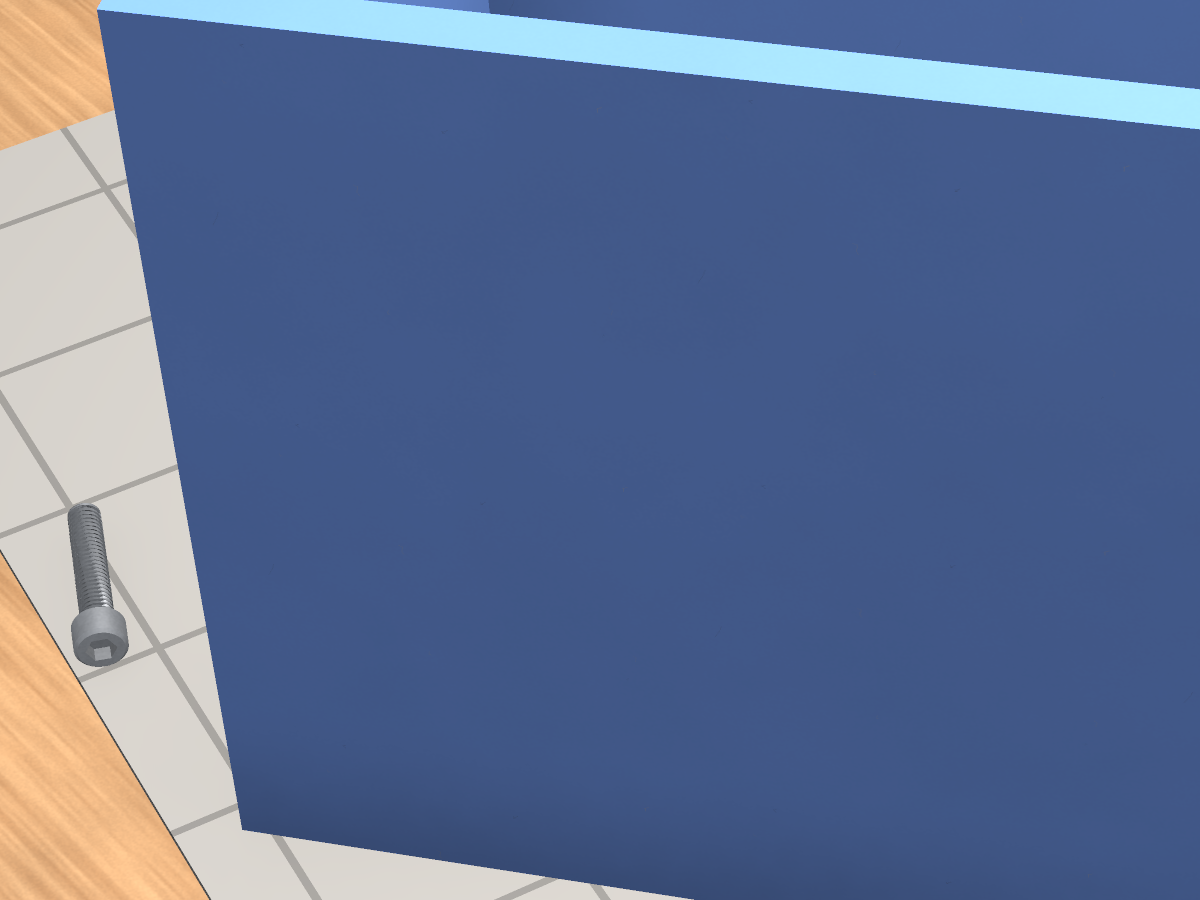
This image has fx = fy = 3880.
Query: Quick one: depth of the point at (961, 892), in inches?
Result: ~31.2 inches
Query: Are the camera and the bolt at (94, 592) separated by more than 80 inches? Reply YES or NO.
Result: NO
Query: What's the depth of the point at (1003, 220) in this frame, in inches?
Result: ~26.3 inches
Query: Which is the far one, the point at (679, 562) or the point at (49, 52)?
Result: the point at (49, 52)
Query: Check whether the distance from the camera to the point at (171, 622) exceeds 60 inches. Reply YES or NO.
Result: NO
